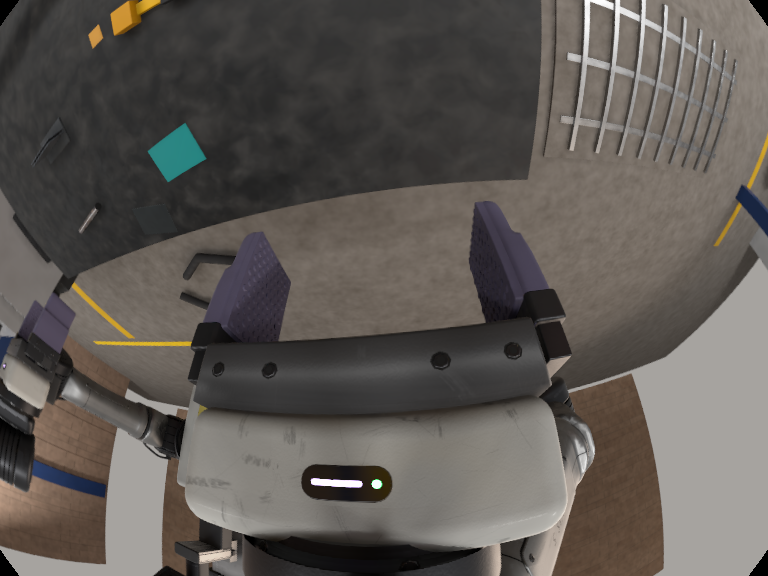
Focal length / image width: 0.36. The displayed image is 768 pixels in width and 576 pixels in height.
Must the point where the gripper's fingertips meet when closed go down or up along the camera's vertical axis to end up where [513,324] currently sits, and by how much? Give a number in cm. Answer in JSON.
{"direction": "down", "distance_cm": 2.9}

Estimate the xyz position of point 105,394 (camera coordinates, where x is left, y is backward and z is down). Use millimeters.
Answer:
(587, -349, 225)

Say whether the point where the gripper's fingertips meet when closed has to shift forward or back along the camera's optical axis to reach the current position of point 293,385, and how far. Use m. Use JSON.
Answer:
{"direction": "back", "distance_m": 0.067}

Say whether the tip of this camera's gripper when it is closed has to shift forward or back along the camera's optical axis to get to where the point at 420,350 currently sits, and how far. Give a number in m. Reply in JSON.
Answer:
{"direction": "back", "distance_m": 0.065}

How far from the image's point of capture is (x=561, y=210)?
146.7 cm

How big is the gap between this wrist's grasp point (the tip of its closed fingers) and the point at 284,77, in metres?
0.302

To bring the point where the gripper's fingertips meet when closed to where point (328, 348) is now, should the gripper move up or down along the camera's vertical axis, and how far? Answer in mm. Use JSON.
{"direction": "down", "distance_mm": 35}

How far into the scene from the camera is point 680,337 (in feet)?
11.956

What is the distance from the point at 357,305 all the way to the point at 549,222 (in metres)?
1.524

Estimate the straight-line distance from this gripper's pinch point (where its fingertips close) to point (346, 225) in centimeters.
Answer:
149.6

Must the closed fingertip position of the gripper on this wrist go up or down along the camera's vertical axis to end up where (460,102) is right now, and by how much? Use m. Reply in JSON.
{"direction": "up", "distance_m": 0.222}

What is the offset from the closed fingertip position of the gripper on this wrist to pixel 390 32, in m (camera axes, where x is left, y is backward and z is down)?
(-0.014, -0.099, -0.276)

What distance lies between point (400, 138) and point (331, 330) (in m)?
2.267

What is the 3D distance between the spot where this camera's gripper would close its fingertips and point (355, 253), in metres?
1.640

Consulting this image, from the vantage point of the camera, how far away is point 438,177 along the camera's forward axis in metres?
0.393

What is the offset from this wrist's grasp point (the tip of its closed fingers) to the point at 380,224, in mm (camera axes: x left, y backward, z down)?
(14, -1445, -343)

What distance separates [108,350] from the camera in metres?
3.221

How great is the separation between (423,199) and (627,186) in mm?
1415

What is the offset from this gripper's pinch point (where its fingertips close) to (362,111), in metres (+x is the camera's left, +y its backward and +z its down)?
(0.021, -0.182, -0.208)

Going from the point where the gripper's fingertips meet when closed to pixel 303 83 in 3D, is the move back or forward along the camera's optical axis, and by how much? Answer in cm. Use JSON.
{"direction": "forward", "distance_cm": 14.5}
